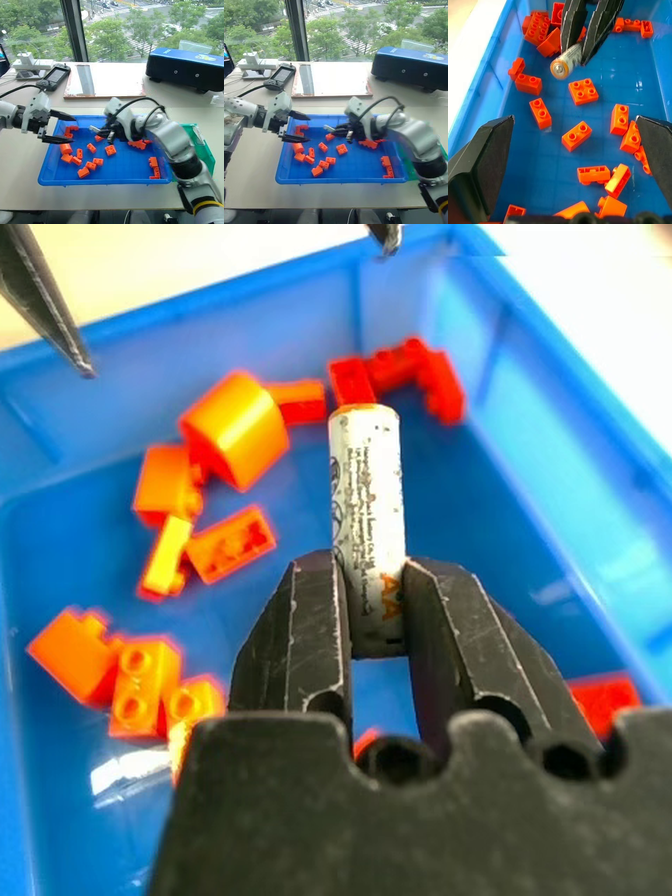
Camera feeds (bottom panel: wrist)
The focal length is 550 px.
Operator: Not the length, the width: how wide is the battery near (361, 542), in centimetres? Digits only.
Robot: 1.3
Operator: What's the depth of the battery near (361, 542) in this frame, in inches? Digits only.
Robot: 3.9
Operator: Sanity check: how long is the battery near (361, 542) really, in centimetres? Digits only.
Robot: 4.7
